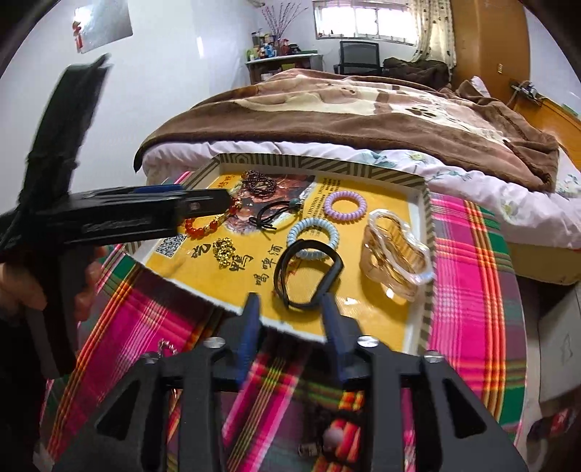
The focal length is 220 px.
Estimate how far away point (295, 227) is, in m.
0.238
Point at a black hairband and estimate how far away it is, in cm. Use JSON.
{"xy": [329, 277], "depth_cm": 17.9}
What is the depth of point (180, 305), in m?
0.203
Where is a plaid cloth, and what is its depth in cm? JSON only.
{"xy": [460, 318], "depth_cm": 15.3}
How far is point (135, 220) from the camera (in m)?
0.086
